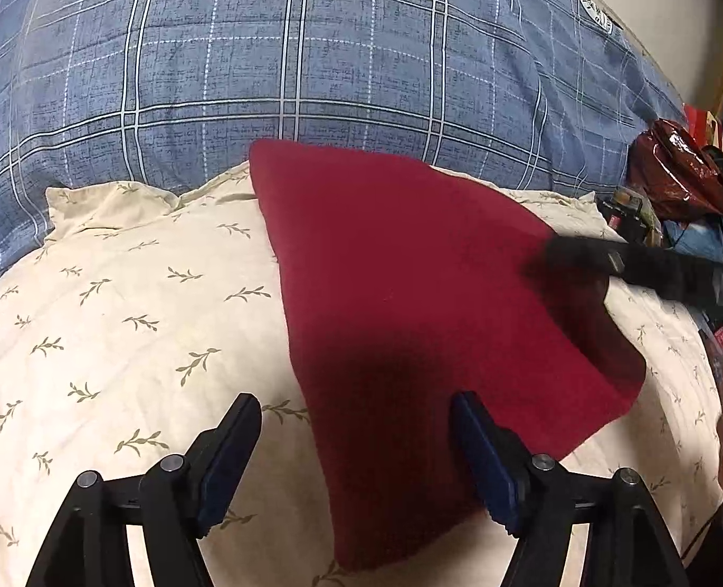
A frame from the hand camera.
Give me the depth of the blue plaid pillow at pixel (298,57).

Estimated at 0.243 meters.

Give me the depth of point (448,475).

Estimated at 0.111 meters.

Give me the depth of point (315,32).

Estimated at 0.236 meters.

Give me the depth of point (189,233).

Estimated at 0.220 meters.

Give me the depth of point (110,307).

Estimated at 0.159 meters.

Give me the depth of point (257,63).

Estimated at 0.232 meters.

